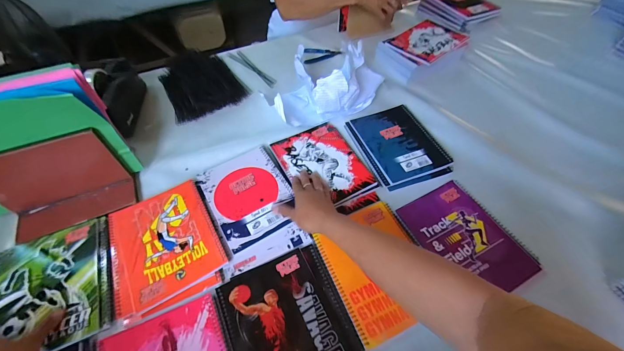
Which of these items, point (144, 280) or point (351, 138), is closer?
point (144, 280)

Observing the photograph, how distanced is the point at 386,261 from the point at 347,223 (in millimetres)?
77

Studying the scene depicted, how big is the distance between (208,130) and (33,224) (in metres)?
0.361

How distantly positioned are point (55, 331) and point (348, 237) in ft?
1.423

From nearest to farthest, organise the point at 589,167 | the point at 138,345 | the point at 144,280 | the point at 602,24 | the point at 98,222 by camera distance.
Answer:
the point at 138,345 → the point at 144,280 → the point at 98,222 → the point at 589,167 → the point at 602,24

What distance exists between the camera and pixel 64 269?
440 millimetres

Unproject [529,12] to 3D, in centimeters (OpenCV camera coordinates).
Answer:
(95.3, -71.5, 119.1)

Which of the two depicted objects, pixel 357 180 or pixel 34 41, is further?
pixel 34 41

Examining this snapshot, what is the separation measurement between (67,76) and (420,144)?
24.76 inches

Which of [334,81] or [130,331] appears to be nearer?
[130,331]

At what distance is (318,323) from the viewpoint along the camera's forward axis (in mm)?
397

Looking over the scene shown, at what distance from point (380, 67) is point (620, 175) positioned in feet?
1.939

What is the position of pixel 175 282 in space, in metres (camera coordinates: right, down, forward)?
(-0.215, 0.169, 0.430)

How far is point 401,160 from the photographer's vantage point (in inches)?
22.50

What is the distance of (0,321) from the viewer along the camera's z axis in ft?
1.288

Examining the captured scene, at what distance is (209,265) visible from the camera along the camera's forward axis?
0.448m

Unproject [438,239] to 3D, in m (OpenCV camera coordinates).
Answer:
(0.222, 0.111, 0.474)

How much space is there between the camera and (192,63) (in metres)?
0.699

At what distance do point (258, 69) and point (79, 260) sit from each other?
0.609 meters

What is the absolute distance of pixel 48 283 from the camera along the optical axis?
1.389ft

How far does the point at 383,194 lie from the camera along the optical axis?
540 millimetres

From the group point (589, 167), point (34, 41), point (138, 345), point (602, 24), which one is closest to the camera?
point (138, 345)

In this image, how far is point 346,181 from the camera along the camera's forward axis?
53.9 cm
